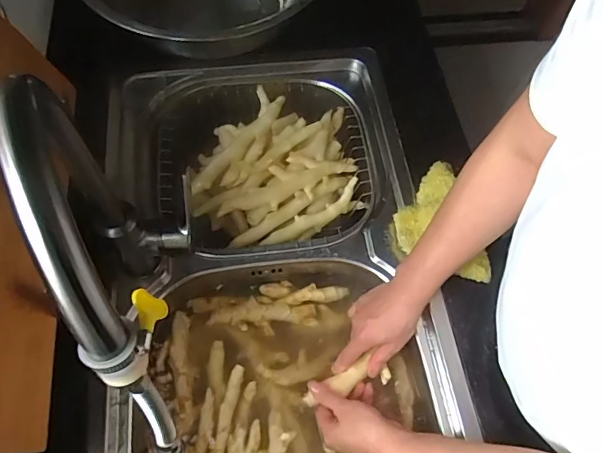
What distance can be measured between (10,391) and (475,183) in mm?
456

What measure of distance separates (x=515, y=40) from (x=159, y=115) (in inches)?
77.10

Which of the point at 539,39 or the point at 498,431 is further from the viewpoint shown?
the point at 539,39

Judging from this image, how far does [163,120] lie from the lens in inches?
28.10

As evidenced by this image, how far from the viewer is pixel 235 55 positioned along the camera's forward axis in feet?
2.378

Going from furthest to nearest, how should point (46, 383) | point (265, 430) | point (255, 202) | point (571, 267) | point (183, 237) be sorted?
point (255, 202) > point (265, 430) > point (183, 237) > point (46, 383) > point (571, 267)

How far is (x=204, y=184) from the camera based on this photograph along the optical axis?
67.3cm

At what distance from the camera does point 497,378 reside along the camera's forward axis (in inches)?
20.94

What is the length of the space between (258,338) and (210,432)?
0.125m

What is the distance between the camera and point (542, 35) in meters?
2.198

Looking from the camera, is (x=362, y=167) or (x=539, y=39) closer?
(x=362, y=167)

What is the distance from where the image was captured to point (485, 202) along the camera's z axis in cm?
46.9

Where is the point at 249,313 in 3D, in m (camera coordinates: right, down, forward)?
(-0.070, 0.118, 0.634)

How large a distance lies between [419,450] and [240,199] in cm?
36.5

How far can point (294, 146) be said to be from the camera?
0.673m

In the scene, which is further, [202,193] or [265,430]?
[202,193]

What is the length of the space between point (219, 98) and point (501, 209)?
1.519 ft

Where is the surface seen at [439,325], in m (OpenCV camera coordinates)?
(0.168, 0.120, 0.570)

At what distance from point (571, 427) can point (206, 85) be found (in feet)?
2.085

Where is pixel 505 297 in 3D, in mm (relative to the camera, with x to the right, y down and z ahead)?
(202, 70, 462)

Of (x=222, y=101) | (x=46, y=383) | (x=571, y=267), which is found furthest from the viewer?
(x=222, y=101)

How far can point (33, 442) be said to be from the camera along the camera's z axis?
384 mm

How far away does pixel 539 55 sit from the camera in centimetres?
217.6
